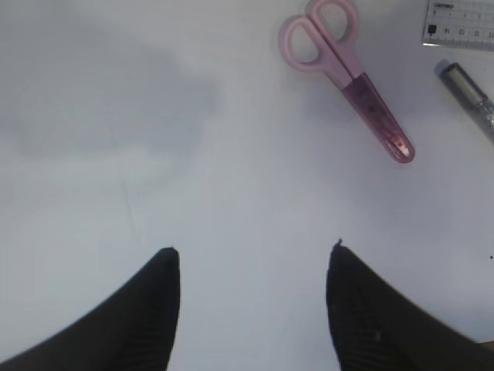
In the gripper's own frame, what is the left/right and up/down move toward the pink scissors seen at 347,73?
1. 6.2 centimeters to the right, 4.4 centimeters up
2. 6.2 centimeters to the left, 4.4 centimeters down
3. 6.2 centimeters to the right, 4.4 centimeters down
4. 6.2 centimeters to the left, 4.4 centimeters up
1
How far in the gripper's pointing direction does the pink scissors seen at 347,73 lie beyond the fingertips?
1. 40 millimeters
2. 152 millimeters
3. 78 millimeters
2
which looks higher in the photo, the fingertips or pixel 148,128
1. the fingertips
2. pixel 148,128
2
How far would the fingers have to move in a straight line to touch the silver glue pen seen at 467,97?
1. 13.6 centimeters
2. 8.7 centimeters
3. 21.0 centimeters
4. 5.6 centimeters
3
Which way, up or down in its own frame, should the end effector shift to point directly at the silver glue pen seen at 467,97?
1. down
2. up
2
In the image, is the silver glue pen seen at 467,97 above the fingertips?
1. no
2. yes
2
